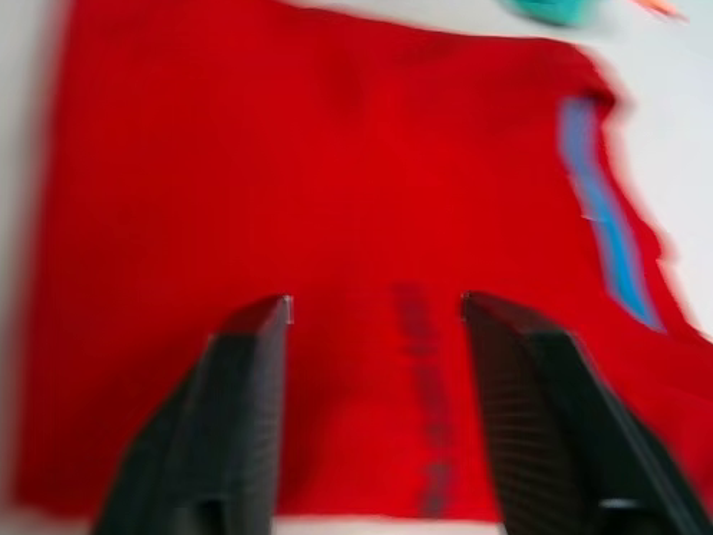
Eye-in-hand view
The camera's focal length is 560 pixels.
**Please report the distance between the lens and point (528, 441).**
7.2 centimeters

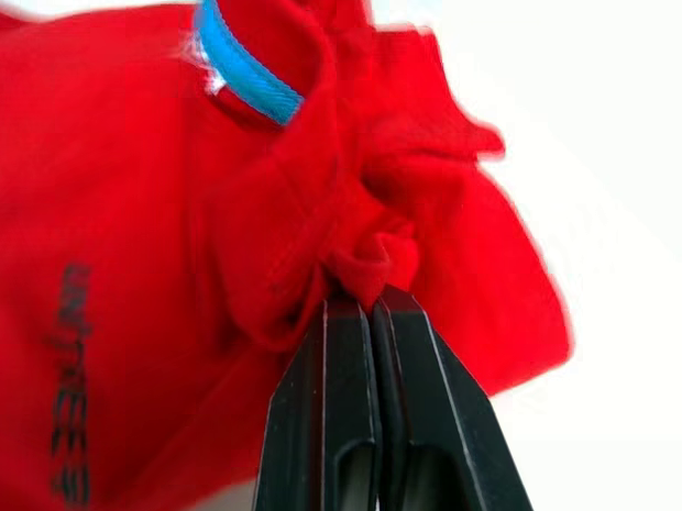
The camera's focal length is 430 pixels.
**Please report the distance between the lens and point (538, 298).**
11.1 centimeters

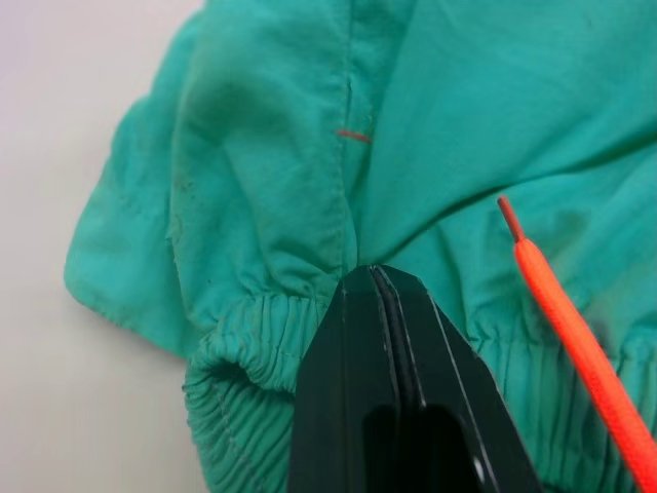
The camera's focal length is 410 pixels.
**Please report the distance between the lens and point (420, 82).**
9.4 centimeters

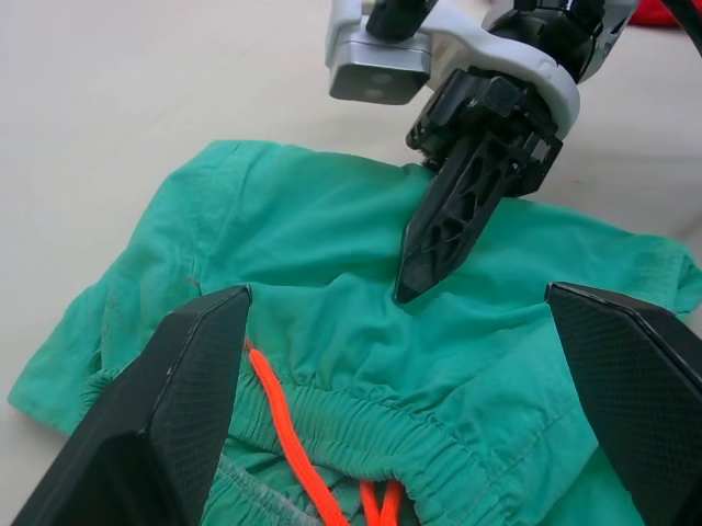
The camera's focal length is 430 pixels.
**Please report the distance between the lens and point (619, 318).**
7.4 centimeters

